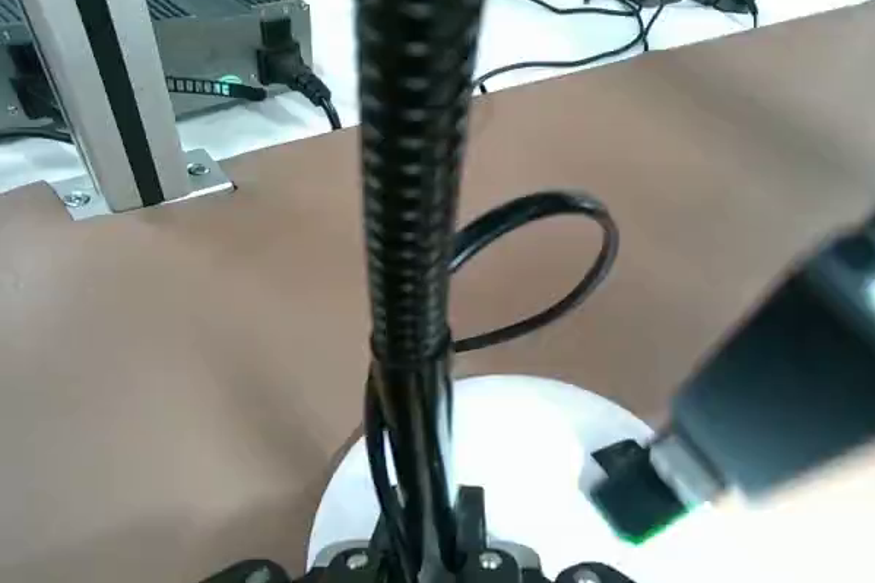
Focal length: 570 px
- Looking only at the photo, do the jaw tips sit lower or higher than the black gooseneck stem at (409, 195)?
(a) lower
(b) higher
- a
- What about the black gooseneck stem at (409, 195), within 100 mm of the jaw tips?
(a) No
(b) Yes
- a
